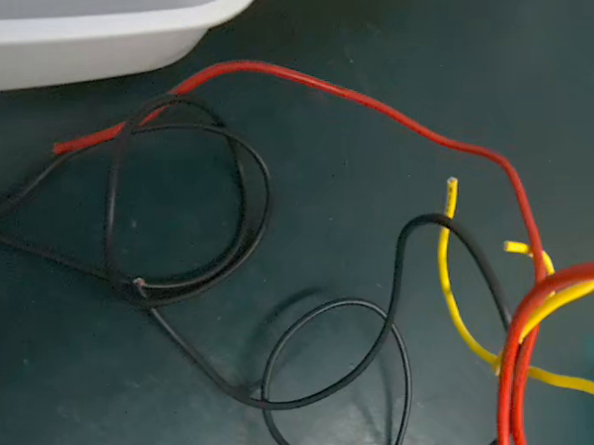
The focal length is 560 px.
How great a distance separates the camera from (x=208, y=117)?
0.28m

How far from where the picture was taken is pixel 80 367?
23.6 centimetres

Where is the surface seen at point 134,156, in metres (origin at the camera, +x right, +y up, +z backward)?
(-0.059, 0.022, -0.262)

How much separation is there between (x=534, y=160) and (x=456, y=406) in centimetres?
16.1

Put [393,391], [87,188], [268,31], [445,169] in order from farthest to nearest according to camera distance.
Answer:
1. [445,169]
2. [268,31]
3. [393,391]
4. [87,188]

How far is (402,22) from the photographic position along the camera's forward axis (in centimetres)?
33.1

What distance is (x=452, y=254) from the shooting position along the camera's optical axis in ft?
1.01

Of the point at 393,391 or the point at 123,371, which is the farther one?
the point at 393,391

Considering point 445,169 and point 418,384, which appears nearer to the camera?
point 418,384

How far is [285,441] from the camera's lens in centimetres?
25.3

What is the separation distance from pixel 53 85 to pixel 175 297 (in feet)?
0.28

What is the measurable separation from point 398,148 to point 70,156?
147 mm

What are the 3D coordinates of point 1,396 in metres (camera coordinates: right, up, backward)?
(-0.095, -0.058, -0.226)

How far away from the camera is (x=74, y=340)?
238 mm

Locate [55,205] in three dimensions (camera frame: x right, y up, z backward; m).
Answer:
(-0.082, 0.003, -0.248)

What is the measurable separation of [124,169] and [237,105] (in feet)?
0.18

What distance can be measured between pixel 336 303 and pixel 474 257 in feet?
0.30

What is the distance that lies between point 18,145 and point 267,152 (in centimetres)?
9.0

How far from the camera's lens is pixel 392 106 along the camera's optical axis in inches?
12.43

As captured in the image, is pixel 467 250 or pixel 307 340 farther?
pixel 467 250

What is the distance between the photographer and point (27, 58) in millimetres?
209

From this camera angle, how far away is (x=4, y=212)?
24.1 cm

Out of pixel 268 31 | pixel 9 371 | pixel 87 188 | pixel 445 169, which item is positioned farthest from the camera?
pixel 445 169
